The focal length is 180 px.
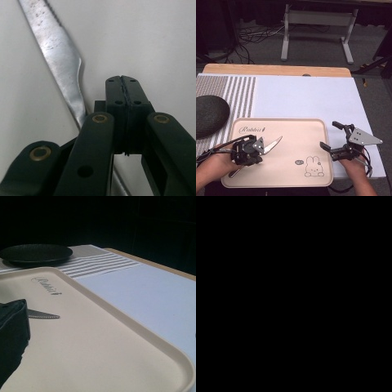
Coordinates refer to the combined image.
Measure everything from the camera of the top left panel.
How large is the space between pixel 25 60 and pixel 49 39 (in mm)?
22

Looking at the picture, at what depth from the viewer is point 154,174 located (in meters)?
0.069

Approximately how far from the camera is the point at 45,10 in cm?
12.4

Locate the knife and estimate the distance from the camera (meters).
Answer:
(59, 57), 0.124 meters

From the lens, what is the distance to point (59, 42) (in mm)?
124

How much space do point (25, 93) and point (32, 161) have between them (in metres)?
0.079

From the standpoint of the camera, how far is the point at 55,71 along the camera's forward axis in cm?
12.4

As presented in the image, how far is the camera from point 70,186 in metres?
0.044

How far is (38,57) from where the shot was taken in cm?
12.4

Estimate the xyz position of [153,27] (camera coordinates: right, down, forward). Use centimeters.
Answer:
(3.9, -4.9, 12.2)

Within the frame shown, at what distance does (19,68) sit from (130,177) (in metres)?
0.109

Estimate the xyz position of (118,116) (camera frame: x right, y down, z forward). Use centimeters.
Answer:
(0.9, 0.8, 7.9)

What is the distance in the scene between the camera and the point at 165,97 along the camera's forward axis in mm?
123

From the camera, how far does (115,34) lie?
123mm

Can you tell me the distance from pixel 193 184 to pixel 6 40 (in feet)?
0.438
